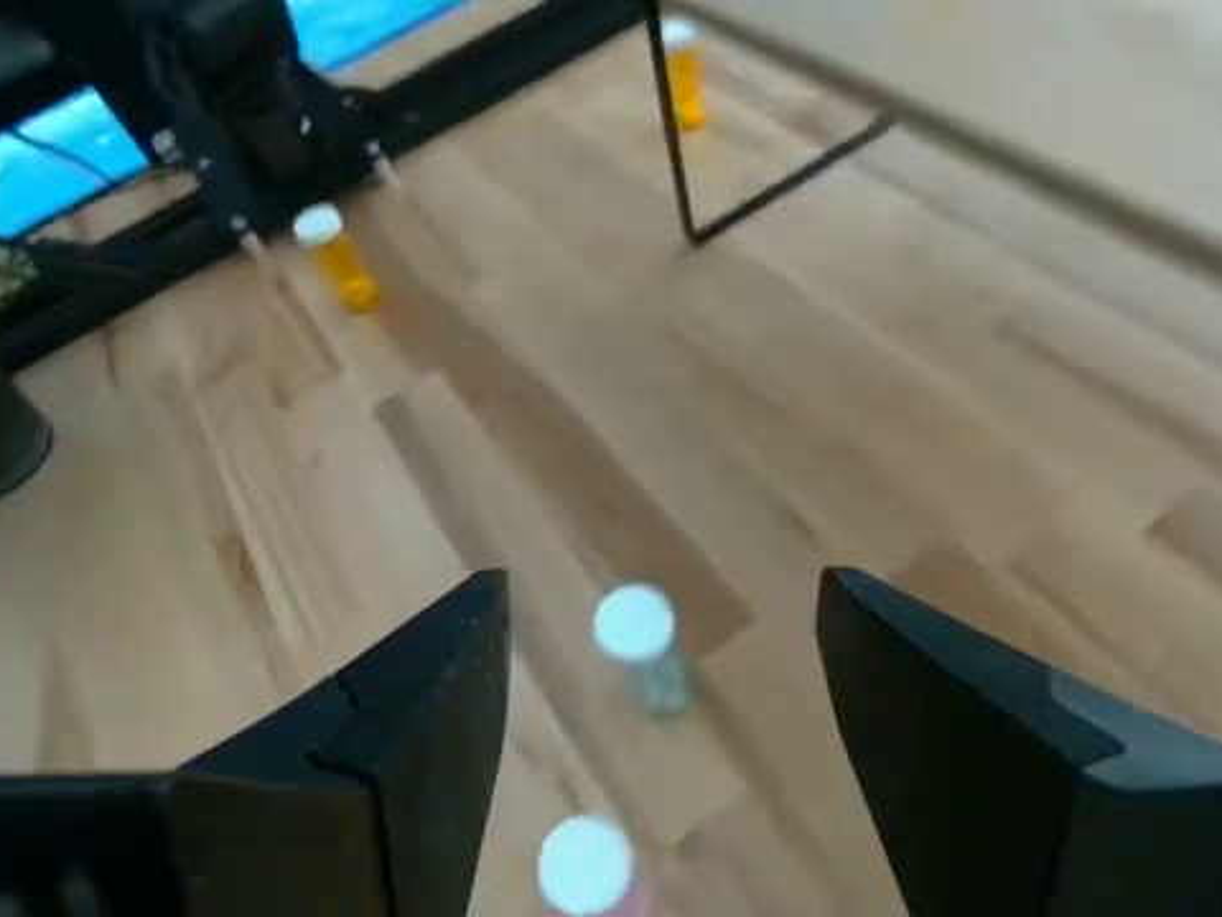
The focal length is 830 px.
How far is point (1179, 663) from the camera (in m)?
0.286
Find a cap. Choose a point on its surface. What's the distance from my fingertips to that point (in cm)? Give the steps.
Where the fingertips would meet: at (679, 598), depth ≈ 10.9 cm
Cap: at (586, 862), depth ≈ 23.2 cm
Ahead = object depth − fingertip depth = 23.2 − 10.9 = 12.3 cm
Right of the fingertips ≈ -1.4 cm
Down from the fingertips ≈ 9.6 cm
Straight-line distance = √(ahead² + right² + down²) = √(12.3² + (-1.4)² + 9.6²) = 15.7 cm
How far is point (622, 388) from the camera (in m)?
0.420
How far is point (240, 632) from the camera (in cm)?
38.4
